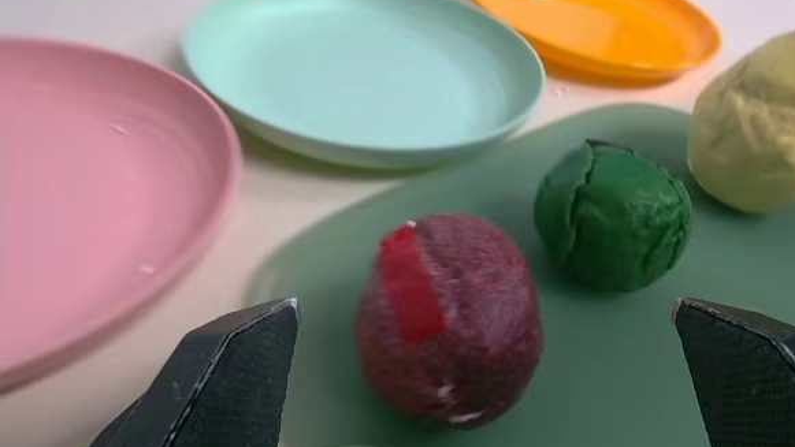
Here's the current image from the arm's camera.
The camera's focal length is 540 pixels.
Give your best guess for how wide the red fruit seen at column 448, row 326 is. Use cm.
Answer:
I'd say 5.2 centimeters.
